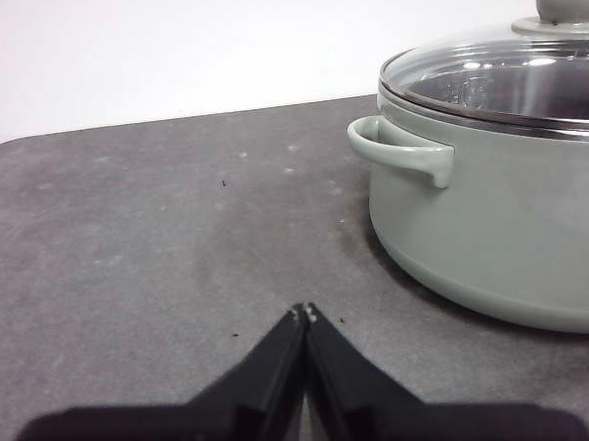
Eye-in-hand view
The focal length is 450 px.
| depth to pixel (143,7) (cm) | 67 |
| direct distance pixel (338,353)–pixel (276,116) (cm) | 64 |
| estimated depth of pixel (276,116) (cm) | 71 |
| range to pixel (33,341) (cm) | 31 |
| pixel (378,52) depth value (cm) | 77 |
